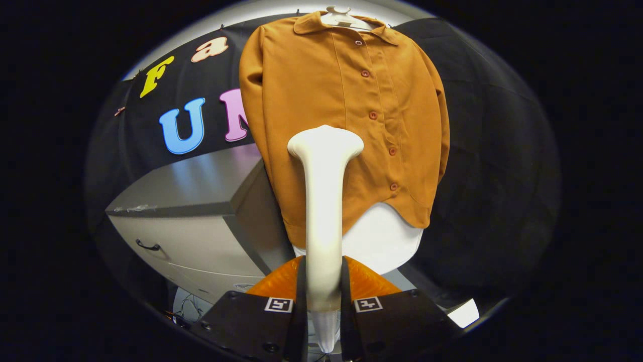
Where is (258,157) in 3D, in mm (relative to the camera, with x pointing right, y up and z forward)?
(-114, 61, 265)

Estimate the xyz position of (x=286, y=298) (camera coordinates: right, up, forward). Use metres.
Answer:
(-0.020, -0.068, 0.067)

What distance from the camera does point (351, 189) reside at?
0.980 ft

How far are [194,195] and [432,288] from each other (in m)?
1.164

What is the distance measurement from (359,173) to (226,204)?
0.730 ft

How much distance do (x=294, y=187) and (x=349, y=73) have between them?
0.845 feet

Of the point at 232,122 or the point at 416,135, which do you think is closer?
the point at 416,135

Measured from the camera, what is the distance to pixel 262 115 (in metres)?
0.237

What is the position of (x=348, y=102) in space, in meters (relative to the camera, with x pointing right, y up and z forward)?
(0.040, 0.167, 0.246)

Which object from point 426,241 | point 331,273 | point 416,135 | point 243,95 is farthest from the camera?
point 426,241

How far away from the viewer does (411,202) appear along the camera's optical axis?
1.080 feet

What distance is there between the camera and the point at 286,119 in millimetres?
243

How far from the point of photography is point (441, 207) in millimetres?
667

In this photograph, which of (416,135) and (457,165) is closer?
(416,135)

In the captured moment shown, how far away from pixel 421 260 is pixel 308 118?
3.420ft

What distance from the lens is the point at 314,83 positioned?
22.5cm

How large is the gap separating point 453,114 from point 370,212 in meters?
0.680

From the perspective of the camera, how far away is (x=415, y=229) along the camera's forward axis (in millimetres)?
376

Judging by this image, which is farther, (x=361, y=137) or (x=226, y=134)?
(x=226, y=134)

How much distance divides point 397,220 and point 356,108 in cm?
28.7

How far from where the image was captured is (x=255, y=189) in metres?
0.227

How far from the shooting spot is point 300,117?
24.5 cm

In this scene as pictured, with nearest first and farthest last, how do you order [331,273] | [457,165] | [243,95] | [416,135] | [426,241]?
[331,273] < [243,95] < [416,135] < [457,165] < [426,241]
